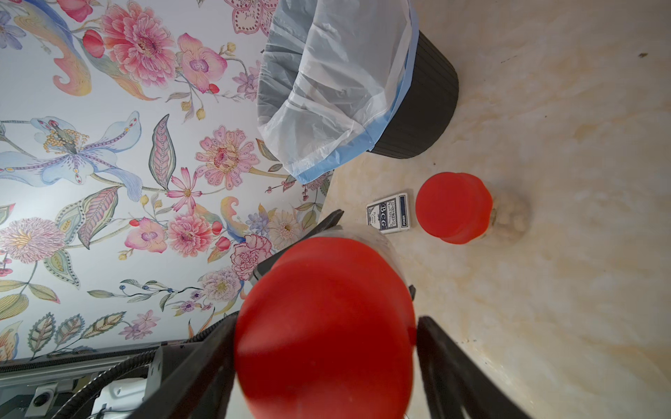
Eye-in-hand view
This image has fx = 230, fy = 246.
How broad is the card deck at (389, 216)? That'd be about 6.6cm.
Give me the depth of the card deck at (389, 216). 45.5cm or so.
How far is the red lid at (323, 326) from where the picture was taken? 7.6cm or so.
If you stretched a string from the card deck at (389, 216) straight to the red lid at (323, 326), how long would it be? About 39.8cm apart.
